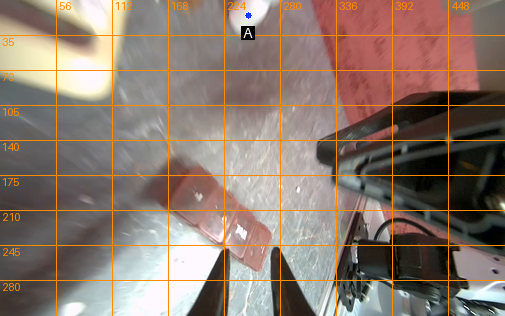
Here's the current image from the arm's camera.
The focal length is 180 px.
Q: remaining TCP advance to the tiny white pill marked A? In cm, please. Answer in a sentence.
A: The fingertips would come level with the tiny white pill marked A after a forward move of 21.5 cm.
